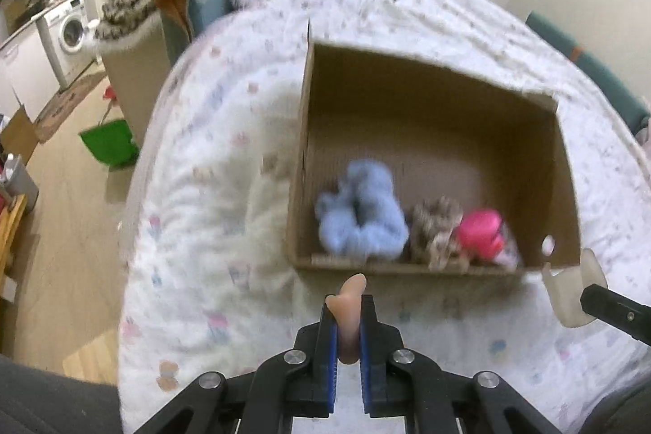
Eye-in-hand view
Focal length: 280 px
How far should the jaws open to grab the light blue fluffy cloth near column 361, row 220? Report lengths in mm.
71
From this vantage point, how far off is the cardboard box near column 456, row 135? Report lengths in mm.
321
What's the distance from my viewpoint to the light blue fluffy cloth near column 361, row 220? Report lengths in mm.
243
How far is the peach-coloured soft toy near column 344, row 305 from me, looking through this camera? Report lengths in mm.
111
